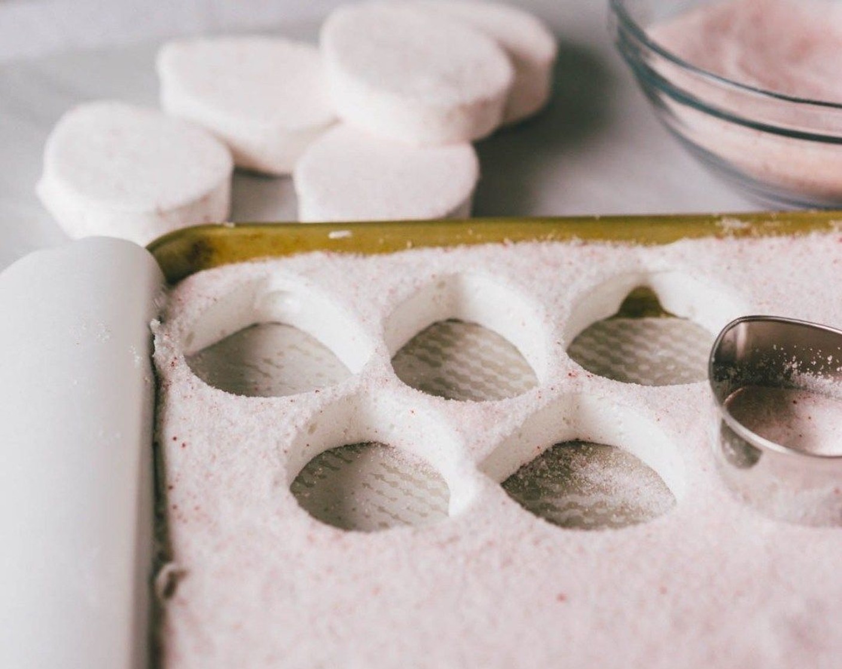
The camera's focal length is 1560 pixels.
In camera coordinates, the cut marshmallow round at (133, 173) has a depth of 42 centimetres.
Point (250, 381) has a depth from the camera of 36 centimetres.
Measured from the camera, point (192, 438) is 33 centimetres away.
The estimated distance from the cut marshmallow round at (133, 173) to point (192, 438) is 11 centimetres.
